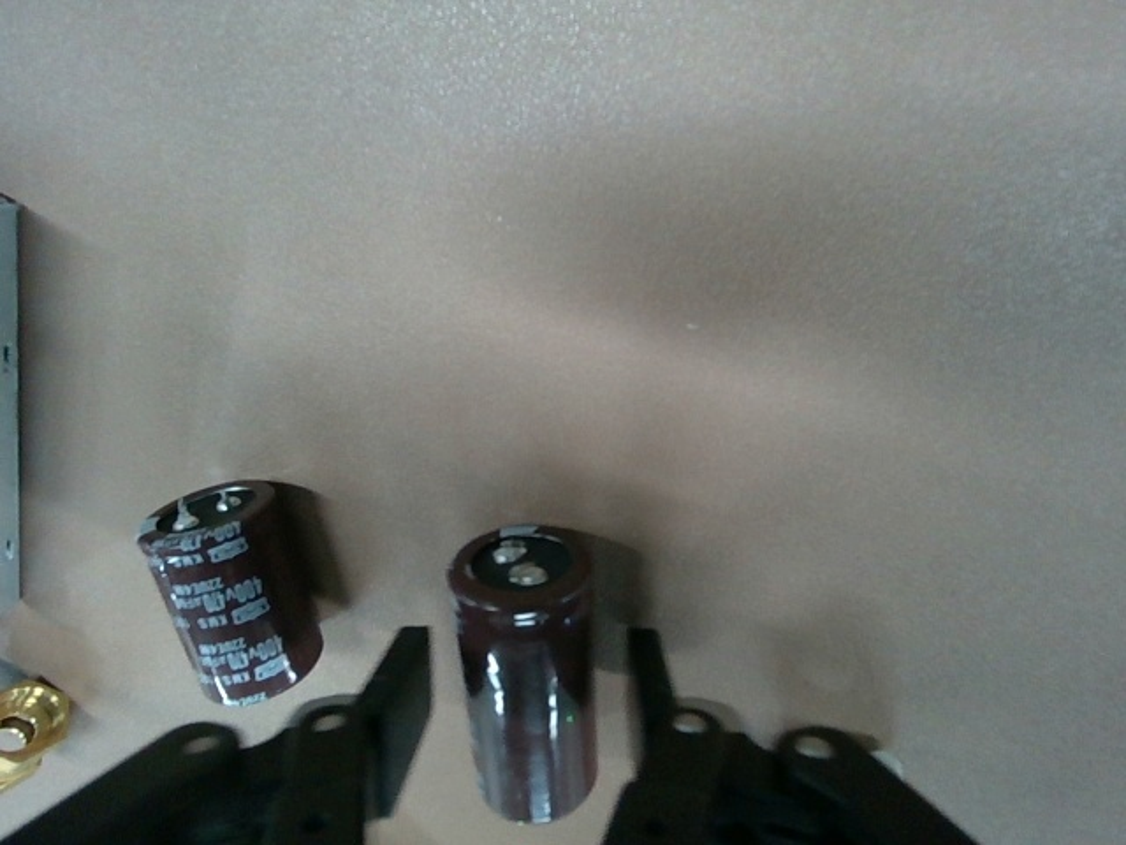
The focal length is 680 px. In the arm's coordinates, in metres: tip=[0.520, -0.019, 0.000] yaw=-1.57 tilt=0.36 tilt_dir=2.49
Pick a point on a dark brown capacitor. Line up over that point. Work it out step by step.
Dark brown capacitor: at (523, 680)
Going straight down, the gripper lands at: (525, 687)
Gap right in the image ~ 0.008 m
Gap up in the image ~ 0.025 m
Image right, in the arm's axes = (cos(yaw), sin(yaw)) = (cos(-1.57), sin(-1.57)) = (0.001, -1.000)
Image up, in the arm's axes = (-sin(yaw), cos(yaw)) = (1.000, 0.001)
Move = gap right * image right + gap up * image up = 0.008 * (0.001, -1.000) + 0.025 * (1.000, 0.001) = (0.025, -0.008) m
Goal = tip + move = (0.520, -0.019) + (0.025, -0.008) = (0.545, -0.027) m
Distance to move = sqrt(0.025**2 + (-0.008)**2) = 0.026 m
Lined up to begin with (within 0.02 m)? 0.026 >= 0.02, so no
